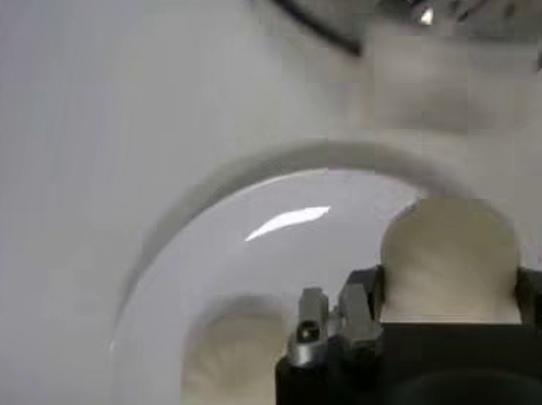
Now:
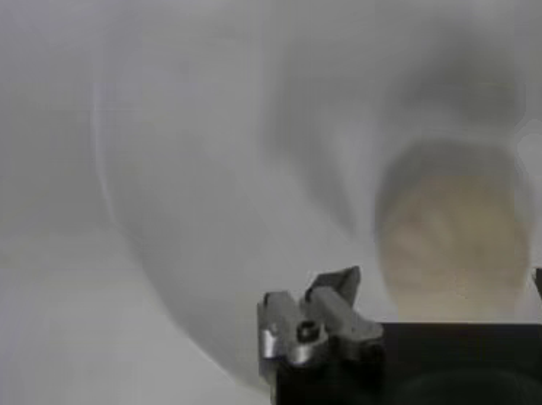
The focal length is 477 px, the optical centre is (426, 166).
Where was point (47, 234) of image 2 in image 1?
out of view
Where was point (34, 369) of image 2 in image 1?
out of view
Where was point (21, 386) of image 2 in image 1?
out of view
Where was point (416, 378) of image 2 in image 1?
on the gripper
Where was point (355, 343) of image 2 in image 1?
on the gripper
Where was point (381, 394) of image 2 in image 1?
on the gripper
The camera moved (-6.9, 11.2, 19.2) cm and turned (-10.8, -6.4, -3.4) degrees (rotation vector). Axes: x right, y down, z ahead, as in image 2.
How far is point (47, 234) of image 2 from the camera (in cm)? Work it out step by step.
Same point in image 1: out of view, so can't triangulate
Estimated depth ≈ 23.3 cm
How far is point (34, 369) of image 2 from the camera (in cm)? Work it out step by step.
Same point in image 1: out of view, so can't triangulate
Estimated depth ≈ 23.7 cm
